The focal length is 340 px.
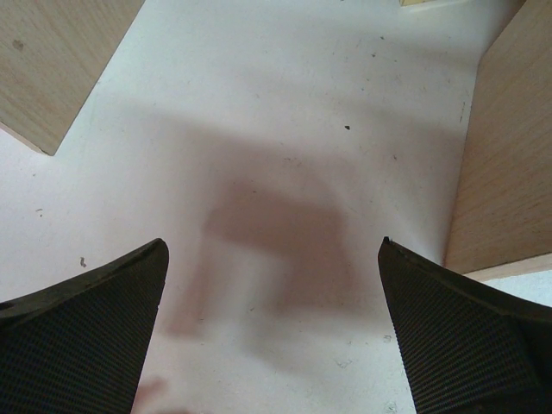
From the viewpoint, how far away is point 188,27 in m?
0.237

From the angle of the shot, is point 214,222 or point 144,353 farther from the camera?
point 214,222

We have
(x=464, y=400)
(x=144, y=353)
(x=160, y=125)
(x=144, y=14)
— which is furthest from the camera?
(x=144, y=14)

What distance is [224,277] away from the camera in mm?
183

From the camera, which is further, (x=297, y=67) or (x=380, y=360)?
(x=297, y=67)

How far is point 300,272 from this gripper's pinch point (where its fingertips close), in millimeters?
41

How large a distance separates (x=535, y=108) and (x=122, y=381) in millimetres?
183

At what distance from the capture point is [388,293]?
0.136m

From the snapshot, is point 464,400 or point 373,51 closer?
point 464,400

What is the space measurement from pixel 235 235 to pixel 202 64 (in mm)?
121

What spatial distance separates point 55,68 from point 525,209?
242 millimetres

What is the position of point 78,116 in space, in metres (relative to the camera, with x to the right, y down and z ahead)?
(-0.128, -0.058, 0.216)

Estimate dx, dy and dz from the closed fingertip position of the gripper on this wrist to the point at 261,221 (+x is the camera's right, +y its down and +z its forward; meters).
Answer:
(-0.006, -0.010, 0.043)

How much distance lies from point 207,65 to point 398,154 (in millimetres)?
138

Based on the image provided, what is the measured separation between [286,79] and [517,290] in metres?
0.181

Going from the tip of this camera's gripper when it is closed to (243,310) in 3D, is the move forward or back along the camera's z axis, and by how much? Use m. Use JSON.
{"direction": "forward", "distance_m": 0.028}

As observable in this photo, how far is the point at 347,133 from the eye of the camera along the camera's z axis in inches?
8.20

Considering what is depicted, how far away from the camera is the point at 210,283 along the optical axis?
7.17 inches

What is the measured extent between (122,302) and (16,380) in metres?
0.041

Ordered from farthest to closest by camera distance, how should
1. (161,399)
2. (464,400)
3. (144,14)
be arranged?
1. (144,14)
2. (161,399)
3. (464,400)

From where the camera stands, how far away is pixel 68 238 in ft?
0.629

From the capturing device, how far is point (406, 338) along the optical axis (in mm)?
118

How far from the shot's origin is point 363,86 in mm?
218

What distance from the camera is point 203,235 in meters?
0.190

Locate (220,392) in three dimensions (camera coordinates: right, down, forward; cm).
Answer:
(-2.8, 9.1, 16.6)

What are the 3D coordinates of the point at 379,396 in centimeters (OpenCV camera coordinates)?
(5.0, 9.2, 16.3)

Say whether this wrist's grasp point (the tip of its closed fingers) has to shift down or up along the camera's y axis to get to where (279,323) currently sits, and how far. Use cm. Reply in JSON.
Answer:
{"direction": "down", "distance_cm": 4.3}
